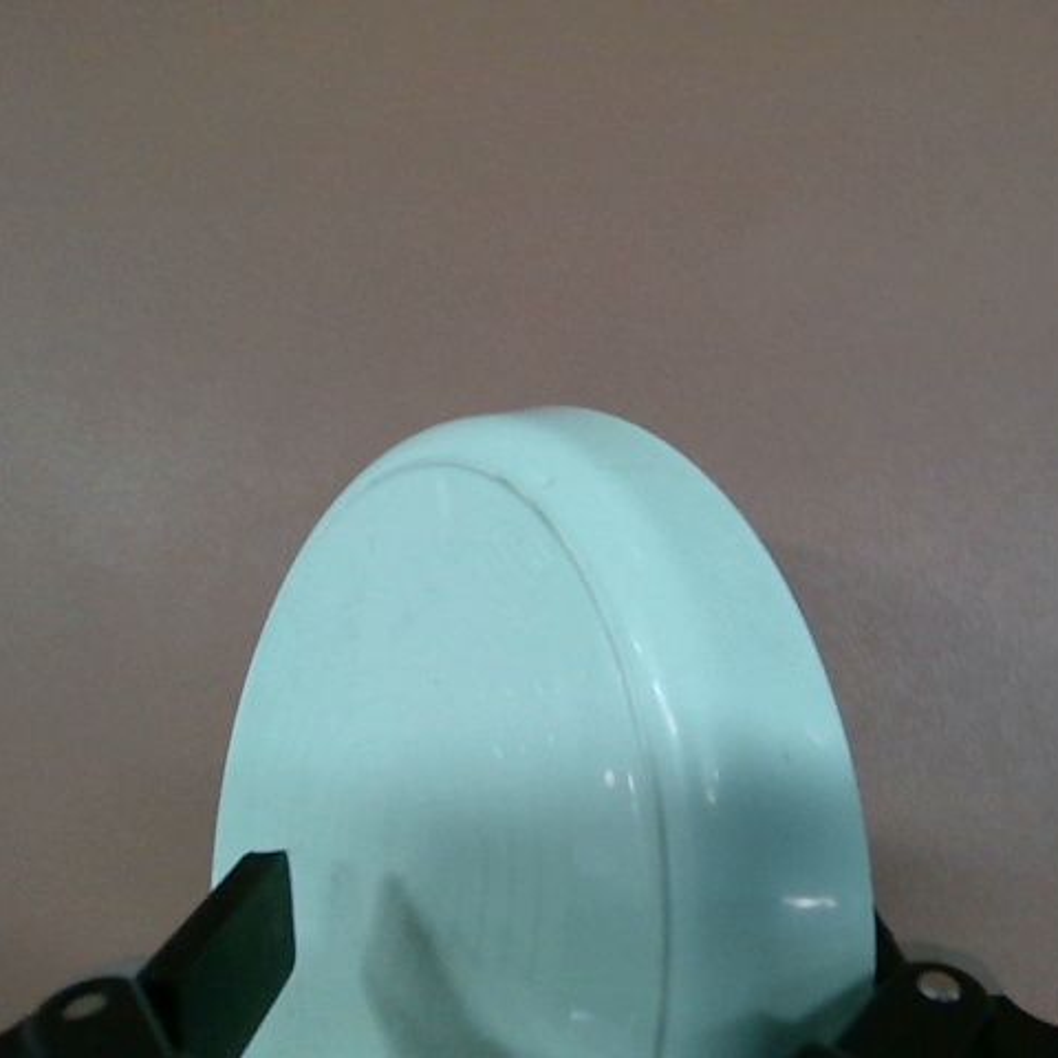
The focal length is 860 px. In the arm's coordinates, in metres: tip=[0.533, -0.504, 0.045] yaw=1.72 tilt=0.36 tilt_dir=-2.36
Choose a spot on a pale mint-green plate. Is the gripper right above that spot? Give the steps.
Pale mint-green plate: pixel (538, 750)
Where the gripper would land: (548, 861)
Error right in the picture ≈ 0.015 m
Error up in the picture ≈ 0.023 m
Picture right, in the arm's axes = (cos(yaw), sin(yaw)) = (cos(1.72), sin(1.72)) = (-0.149, 0.989)
Picture up, in the arm's axes = (-sin(yaw), cos(yaw)) = (-0.989, -0.149)
Move = error right × picture right + error up × picture up = 0.015 × (-0.149, 0.989) + 0.023 × (-0.989, -0.149) = (-0.025, 0.011) m
New position = tip + move = (0.533, -0.504) + (-0.025, 0.011) = (0.508, -0.493) m
Distance to move = √((-0.025)² + 0.011²) = 0.027 m
Lined up (within 0.02 m)? 0.027 ≥ 0.02, so no
